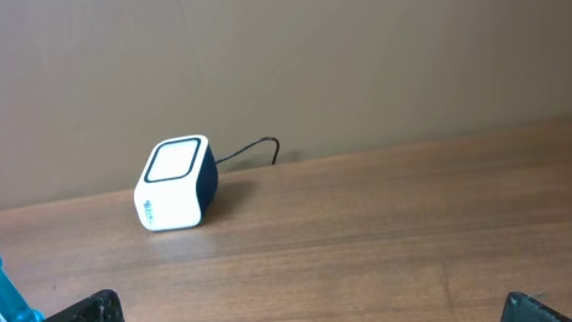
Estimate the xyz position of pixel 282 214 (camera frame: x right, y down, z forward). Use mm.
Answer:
(-4, 69, 505)

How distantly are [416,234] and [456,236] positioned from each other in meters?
0.040

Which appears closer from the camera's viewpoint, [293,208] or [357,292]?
[357,292]

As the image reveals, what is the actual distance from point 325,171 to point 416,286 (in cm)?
27.4

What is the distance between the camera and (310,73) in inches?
23.09

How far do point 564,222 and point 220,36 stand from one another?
0.488 metres

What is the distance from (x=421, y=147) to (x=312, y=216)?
221 mm

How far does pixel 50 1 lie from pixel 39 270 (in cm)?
37.6

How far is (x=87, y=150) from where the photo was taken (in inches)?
27.27

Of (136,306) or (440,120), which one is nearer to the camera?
(136,306)

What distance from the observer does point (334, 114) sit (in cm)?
61.0

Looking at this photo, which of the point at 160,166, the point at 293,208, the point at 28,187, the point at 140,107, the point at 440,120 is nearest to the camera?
the point at 293,208

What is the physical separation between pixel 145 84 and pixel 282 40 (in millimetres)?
226

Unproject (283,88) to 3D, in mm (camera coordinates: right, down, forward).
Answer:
(-3, -110, 602)

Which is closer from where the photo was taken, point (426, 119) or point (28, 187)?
point (426, 119)

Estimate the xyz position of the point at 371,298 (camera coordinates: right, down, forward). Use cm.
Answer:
(7.6, 12.1, 34.0)

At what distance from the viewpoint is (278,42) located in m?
0.572

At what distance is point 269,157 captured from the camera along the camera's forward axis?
657 millimetres

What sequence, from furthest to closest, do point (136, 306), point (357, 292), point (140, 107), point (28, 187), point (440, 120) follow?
point (28, 187) → point (140, 107) → point (440, 120) → point (136, 306) → point (357, 292)

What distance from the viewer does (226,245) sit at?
1.546 feet

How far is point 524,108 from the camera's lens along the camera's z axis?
0.569m

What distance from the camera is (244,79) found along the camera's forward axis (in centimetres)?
60.3

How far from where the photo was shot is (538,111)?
0.569 metres
